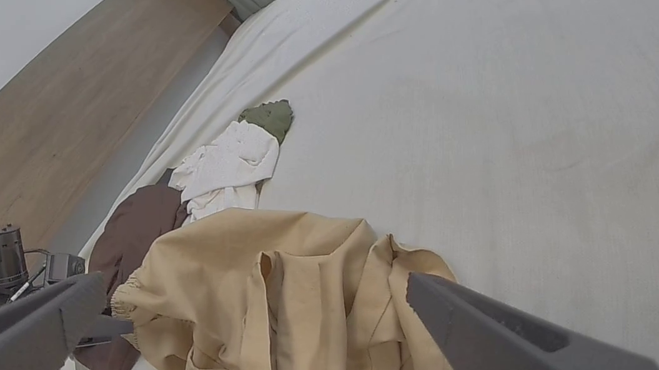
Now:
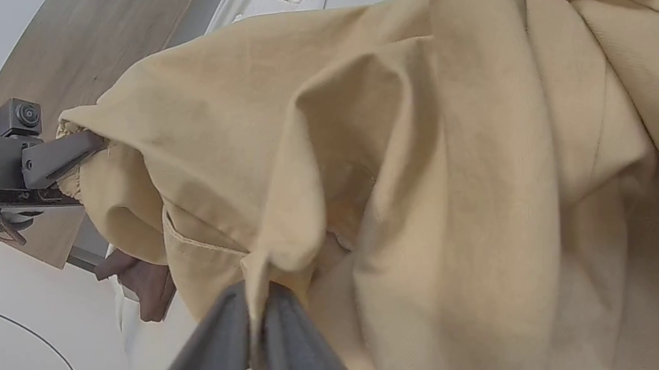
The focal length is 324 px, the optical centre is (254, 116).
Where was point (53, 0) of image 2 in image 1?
[30, 71]
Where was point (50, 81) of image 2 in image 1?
[11, 148]
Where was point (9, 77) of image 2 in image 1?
out of view
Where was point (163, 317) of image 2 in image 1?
out of view
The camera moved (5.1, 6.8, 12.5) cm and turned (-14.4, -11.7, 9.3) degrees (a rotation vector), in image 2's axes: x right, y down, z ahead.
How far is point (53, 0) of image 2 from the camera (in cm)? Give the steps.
Match in image 1: (30, 71)
Lens distortion: too large to triangulate
Depth ≈ 82.7 cm
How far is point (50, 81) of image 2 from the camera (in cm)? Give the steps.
Match in image 1: (11, 148)
Lens distortion: too large to triangulate
Depth ≈ 79.8 cm
